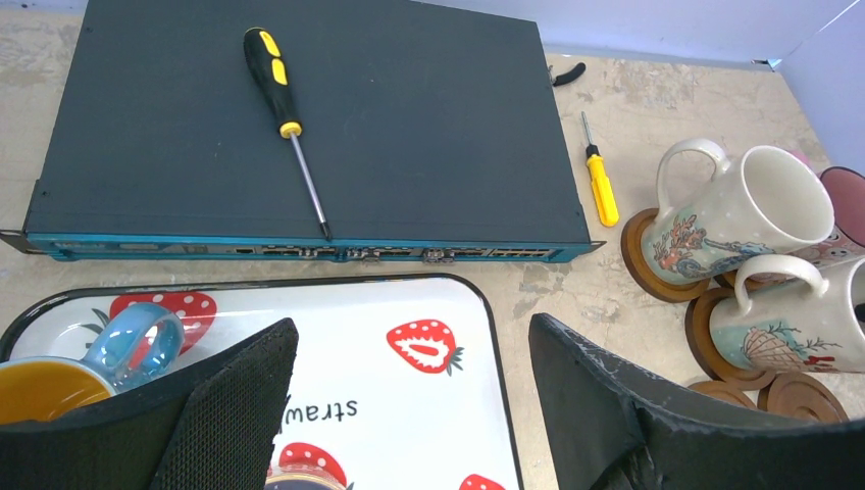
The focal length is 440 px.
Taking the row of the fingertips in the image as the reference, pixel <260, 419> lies below it.
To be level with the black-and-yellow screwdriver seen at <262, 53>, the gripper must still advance 29 cm.
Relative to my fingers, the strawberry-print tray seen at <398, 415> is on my left.
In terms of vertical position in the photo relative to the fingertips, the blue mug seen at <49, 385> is further down.
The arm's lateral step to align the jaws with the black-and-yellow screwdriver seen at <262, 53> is 14 cm to the left.
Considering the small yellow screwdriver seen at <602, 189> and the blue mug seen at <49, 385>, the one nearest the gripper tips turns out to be the blue mug.
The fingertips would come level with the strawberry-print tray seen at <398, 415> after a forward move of 6 cm.
